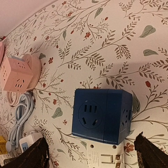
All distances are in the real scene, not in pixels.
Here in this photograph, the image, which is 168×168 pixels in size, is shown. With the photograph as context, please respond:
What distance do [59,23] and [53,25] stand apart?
0.077 feet

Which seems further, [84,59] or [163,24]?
[84,59]

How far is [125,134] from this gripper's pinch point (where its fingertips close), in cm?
5.5

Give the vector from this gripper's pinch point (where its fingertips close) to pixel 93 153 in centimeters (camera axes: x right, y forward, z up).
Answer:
(0.7, 6.7, -5.4)

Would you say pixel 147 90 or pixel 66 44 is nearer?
pixel 147 90

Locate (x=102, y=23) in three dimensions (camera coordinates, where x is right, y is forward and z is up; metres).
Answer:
(0.035, 0.213, 0.119)

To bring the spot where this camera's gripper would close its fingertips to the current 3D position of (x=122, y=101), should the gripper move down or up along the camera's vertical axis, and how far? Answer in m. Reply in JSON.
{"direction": "up", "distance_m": 0.034}

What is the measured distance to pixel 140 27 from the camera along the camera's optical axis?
0.553 ft

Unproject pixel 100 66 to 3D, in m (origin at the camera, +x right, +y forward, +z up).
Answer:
(0.027, 0.199, 0.030)

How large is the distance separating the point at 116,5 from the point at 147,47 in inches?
4.66

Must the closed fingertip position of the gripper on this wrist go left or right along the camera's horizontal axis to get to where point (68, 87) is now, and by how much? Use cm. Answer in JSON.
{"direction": "left", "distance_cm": 3.5}

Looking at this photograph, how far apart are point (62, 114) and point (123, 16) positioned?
0.723 ft

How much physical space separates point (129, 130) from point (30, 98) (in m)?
0.239

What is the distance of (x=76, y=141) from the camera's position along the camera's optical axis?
19.9 cm

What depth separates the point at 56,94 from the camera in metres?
0.244

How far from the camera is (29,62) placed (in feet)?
0.919

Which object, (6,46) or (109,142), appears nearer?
(109,142)

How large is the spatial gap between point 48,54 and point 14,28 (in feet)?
1.566

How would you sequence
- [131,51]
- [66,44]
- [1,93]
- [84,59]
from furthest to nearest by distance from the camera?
[1,93] > [66,44] > [84,59] > [131,51]

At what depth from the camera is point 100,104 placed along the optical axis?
12.3 centimetres

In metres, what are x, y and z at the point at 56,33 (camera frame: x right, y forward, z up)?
(-0.071, 0.286, 0.130)

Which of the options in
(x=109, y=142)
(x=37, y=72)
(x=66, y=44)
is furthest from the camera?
(x=37, y=72)

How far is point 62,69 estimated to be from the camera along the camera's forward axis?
24.7 cm

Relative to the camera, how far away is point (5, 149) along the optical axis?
35.4 centimetres

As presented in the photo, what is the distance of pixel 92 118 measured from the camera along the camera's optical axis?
0.125m

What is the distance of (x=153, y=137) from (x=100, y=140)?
0.081 m

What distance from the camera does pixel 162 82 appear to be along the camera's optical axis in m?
0.140
